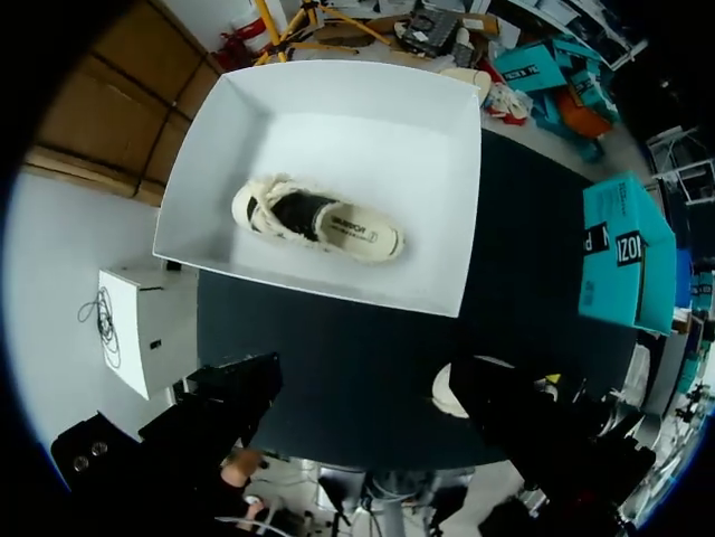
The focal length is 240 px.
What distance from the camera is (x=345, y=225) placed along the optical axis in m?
0.326

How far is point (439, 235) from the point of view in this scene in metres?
0.334

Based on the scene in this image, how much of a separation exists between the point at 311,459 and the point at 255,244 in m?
0.423

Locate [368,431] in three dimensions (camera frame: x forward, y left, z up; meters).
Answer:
(0.352, -0.006, -0.275)

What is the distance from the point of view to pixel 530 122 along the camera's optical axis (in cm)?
106.4

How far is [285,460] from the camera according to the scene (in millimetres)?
1110

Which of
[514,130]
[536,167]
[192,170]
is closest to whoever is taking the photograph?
[192,170]

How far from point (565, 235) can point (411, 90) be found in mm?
393

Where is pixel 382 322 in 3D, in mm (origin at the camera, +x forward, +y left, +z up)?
(350, -27, -71)

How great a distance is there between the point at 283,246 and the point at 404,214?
19.5cm

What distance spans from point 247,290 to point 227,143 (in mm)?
258

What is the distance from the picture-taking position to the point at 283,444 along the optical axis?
358 millimetres

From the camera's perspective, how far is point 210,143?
0.269 metres

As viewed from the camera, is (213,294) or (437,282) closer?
(437,282)

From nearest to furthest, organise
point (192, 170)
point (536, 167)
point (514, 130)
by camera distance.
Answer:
1. point (192, 170)
2. point (536, 167)
3. point (514, 130)

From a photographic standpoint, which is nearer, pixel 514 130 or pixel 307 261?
pixel 307 261

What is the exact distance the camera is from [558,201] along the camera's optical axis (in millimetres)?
341

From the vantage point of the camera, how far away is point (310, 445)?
356 millimetres

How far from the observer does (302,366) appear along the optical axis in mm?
354

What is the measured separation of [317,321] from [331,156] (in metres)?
0.266

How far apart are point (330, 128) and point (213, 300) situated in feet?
1.192

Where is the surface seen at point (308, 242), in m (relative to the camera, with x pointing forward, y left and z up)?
(0.249, 0.060, 0.036)

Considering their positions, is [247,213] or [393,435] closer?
[247,213]
